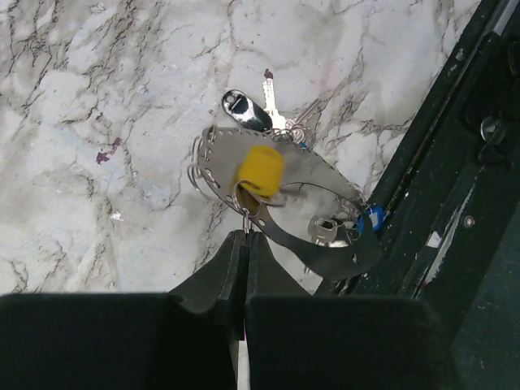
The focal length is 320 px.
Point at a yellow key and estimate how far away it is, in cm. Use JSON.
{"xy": [262, 166], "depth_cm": 16.2}
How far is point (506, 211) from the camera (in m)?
0.33
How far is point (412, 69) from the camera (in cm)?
31.1
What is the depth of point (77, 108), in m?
0.24
